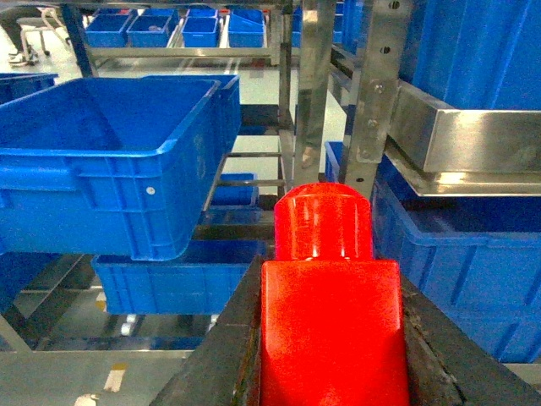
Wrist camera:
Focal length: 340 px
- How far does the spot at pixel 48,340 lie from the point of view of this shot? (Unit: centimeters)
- 85.5 centimeters.
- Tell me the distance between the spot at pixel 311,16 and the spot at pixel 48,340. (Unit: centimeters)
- 94.9 centimeters.
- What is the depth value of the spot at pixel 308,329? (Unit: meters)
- 0.074 meters.
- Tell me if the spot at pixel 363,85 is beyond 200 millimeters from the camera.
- Yes.
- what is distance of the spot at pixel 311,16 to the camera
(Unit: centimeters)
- 39.2 centimeters.
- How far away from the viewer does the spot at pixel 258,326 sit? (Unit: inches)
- 3.1 inches.
